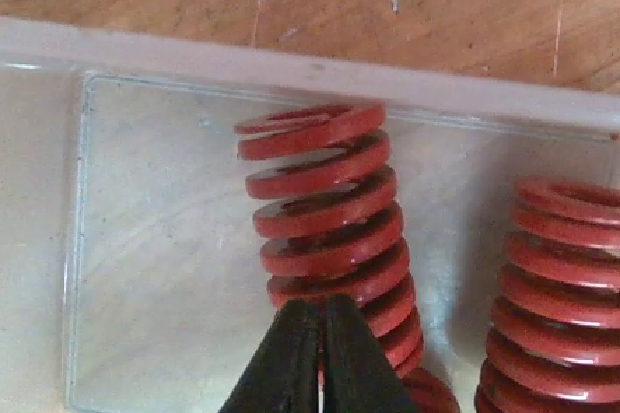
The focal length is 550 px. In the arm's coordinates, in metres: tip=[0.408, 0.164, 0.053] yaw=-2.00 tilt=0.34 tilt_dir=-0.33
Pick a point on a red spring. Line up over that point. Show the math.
Red spring: at (568, 338)
Going straight down, the gripper lands at: (322, 323)
Error right in the picture ≈ 0.046 m
Error up in the picture ≈ -0.007 m
Picture right, in the arm's axes = (cos(yaw), sin(yaw)) = (cos(-2.00), sin(-2.00)) = (-0.416, -0.909)
Picture up, in the arm's axes = (-sin(yaw), cos(yaw)) = (0.909, -0.416)
Move = error right × picture right + error up × picture up = 0.046 × (-0.416, -0.909) + (-0.007) × (0.909, -0.416) = (-0.025, -0.039) m
Goal = tip + move = (0.408, 0.164) + (-0.025, -0.039) = (0.383, 0.125) m
Length of the move = √((-0.025)² + (-0.039)²) = 0.046 m
Lined up before the move (within 0.02 m)? 0.046 ≥ 0.02, so no
